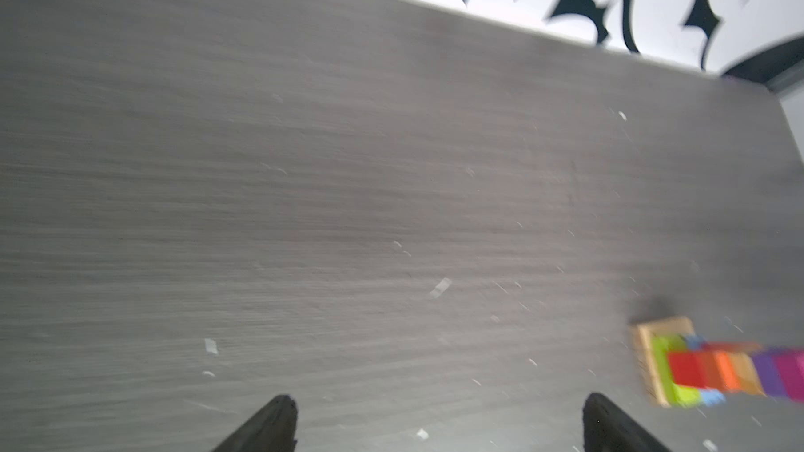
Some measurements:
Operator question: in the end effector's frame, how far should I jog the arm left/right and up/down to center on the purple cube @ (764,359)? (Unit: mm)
The gripper should go 264 mm right and 97 mm down.
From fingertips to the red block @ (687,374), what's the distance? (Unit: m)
Distance is 0.308 m.
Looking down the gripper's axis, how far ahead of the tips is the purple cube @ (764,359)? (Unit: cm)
Still 10.9 cm.
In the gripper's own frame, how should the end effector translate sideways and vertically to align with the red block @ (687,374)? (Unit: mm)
In the gripper's frame, pointing the fingers straight at the red block @ (687,374) calls for a shift of 239 mm right and 142 mm down.
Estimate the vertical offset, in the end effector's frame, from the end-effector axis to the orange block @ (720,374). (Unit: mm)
Go 122 mm down.
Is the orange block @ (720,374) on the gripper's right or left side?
Pretty sure it's right.
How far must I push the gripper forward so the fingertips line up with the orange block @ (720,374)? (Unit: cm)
Around 11.7 cm forward.
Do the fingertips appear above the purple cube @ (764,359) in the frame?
No.
